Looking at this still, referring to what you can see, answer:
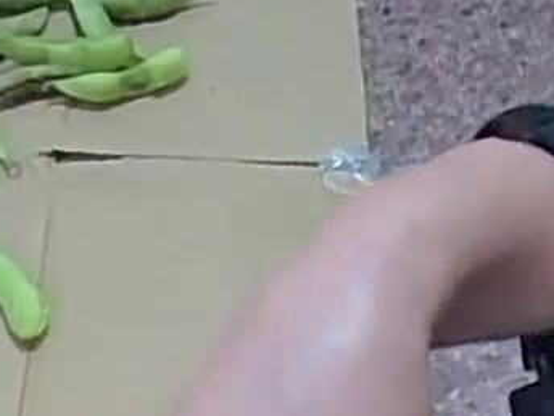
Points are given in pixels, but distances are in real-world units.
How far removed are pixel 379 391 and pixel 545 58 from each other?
1.275 meters

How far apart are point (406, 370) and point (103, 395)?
121 mm

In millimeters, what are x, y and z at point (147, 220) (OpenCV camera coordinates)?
(-46, 4, 386)

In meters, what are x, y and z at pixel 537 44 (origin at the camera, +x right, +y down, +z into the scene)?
(0.354, -0.222, 1.455)

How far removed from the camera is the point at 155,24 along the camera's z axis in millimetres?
440

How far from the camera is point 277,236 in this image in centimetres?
37.5

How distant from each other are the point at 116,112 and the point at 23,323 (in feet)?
0.331

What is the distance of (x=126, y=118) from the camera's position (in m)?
0.413

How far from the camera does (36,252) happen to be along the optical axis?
366mm

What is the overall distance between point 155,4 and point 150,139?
0.073m

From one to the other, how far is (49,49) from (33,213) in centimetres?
7.2

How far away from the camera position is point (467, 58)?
1446 mm

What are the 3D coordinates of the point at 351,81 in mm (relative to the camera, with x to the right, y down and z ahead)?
(31, -52, 442)

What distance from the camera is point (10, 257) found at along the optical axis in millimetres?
364

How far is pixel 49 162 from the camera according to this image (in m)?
0.398

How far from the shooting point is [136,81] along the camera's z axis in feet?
1.377

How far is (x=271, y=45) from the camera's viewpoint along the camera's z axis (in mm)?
449
